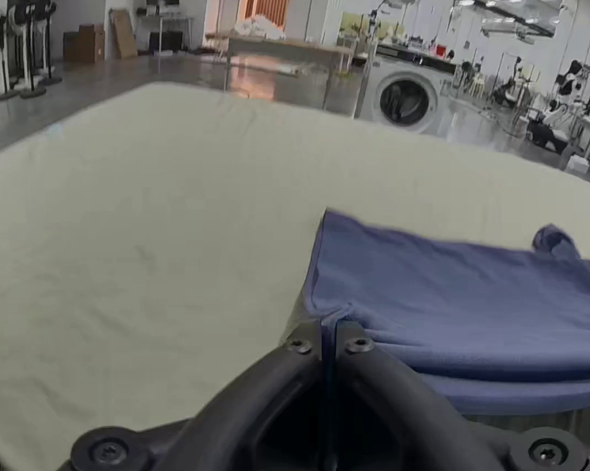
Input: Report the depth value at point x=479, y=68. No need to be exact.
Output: 623 cm
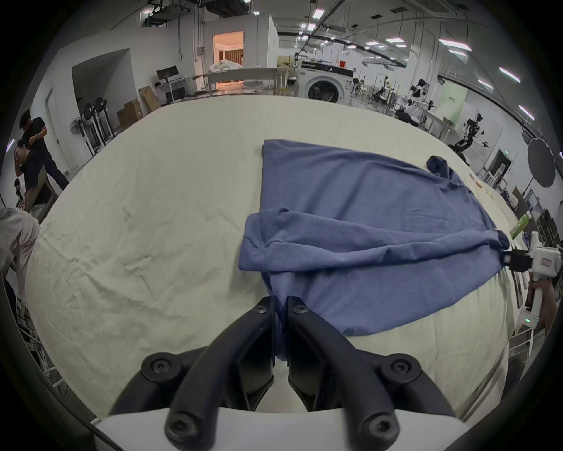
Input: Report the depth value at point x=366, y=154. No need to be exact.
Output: 30 cm
